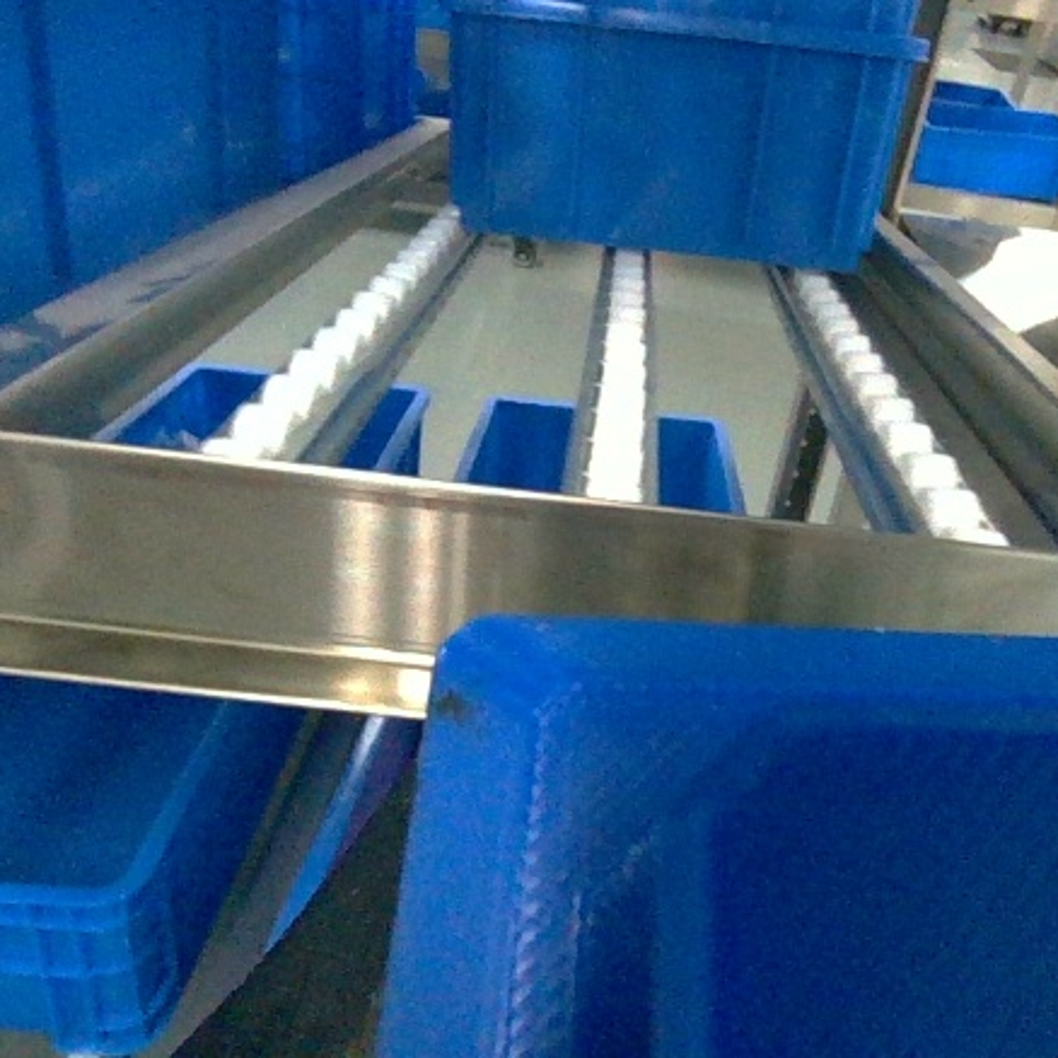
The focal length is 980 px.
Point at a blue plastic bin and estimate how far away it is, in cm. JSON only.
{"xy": [684, 68], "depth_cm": 68.6}
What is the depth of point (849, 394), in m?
0.565
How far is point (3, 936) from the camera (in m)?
0.595
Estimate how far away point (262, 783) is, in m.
0.851
